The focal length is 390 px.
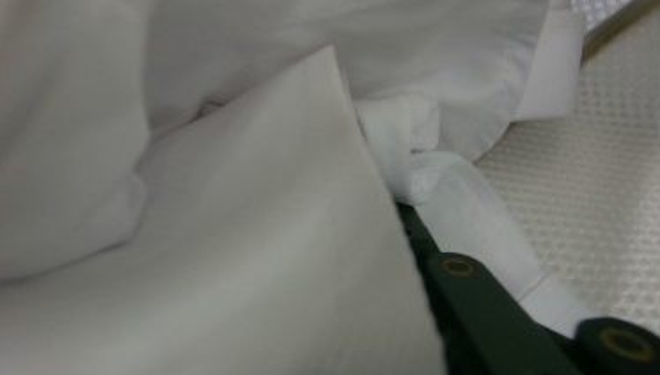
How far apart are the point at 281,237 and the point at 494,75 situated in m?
0.080

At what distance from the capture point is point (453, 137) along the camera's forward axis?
0.128 metres

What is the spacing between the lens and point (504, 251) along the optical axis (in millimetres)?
100

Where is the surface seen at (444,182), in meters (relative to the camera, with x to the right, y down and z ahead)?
(0.033, -0.002, 0.113)

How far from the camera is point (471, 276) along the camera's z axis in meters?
0.071

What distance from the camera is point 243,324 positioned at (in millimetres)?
81

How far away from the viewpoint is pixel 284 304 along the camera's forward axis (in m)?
0.083

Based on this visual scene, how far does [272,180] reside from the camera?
0.301 ft

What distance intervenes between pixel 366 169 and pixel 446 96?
4.4 centimetres

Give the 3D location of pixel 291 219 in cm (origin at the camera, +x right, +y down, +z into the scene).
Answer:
(-0.9, 0.7, 9.0)

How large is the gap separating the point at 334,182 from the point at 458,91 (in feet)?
0.179

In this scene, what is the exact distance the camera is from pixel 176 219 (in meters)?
0.089

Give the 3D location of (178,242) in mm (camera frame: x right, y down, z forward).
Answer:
(-35, 12, 87)

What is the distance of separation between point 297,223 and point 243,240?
0.013 metres

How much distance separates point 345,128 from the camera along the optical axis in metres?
0.096

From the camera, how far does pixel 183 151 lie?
0.093m

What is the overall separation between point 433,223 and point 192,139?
2.65 inches

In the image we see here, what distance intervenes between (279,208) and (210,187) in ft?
0.057
